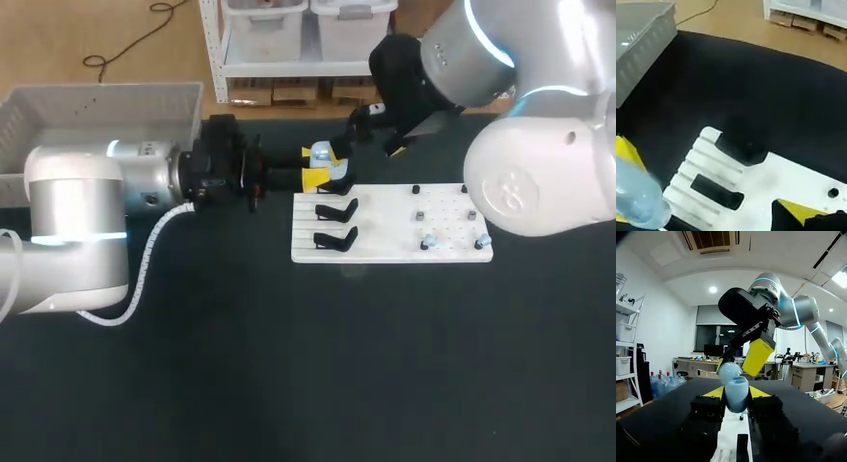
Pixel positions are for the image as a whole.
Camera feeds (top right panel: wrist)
the black stands located at x=716, y=191 camera range (mm)	244
sensor-to-spot at pixel x=636, y=81 distance (mm)	380
the spot at pixel x=797, y=184 camera distance (mm)	259
range to the spot at pixel x=651, y=77 (mm)	389
straight-line distance the black stands located at x=716, y=191 to the spot at pixel x=636, y=81 (mm)	260
the spot at pixel x=621, y=131 depth from viewpoint (mm)	337
the spot at pixel x=727, y=121 distance from lens (mm)	323
